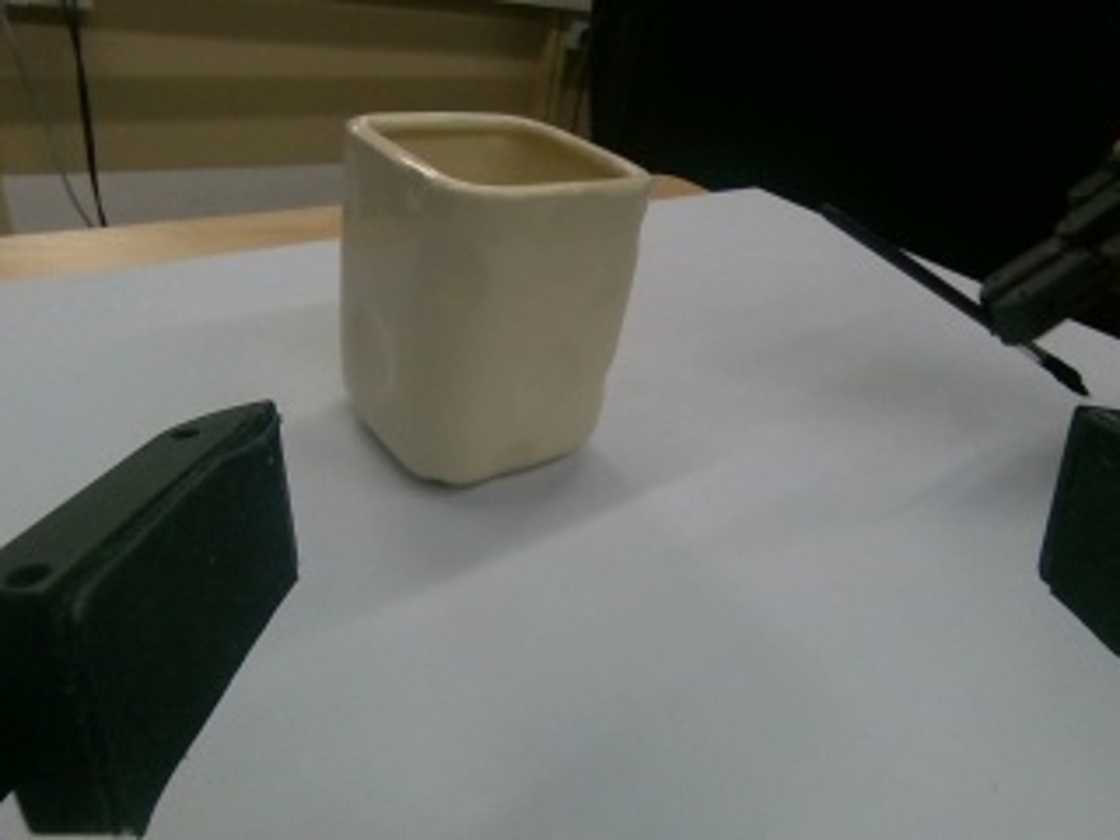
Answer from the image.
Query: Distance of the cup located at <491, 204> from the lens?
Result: Approximately 20.8 cm.
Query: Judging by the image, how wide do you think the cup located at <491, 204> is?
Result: About 9.9 cm.
